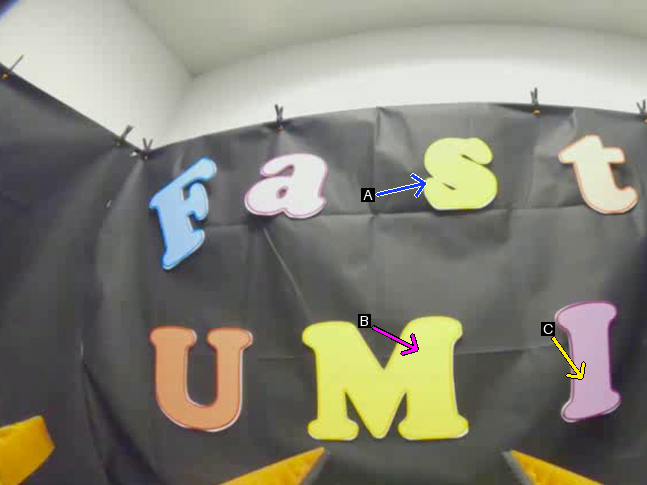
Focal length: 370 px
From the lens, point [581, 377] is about 0.578 m away.
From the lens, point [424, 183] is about 0.941 m away.
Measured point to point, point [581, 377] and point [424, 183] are 0.678 m apart.
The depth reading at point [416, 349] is 0.734 m.
